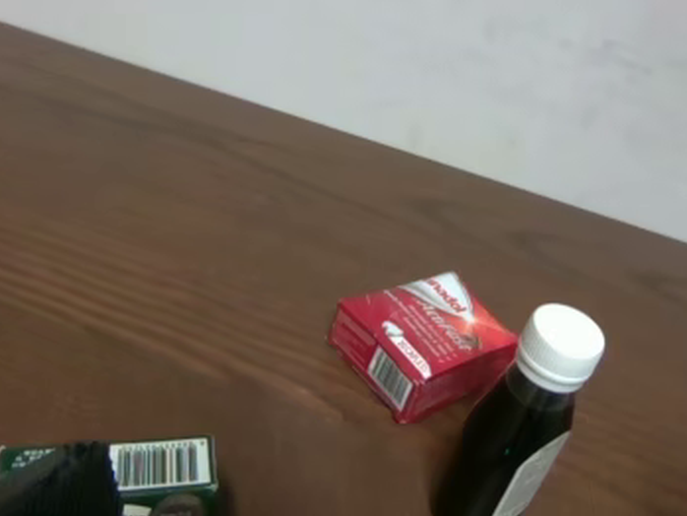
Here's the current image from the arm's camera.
Operator: Does the green box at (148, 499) appear on the left or right relative to the tool tip?
[A] right [B] left
Robot: B
Operator: Tell me whether the jaws would still fall short of the upright bottle once pushed 27cm along their axis.
[A] No [B] Yes
Robot: A
Operator: Camera view: the red packet left or right of the gripper?
[A] right [B] left
Robot: A
Operator: gripper has to go right for the upright bottle?
[A] No [B] Yes
Robot: B
Operator: How far forward, along the gripper's axis, is the green box from the tips of the jaws?
[A] 7.4cm [B] 5.1cm
Robot: A
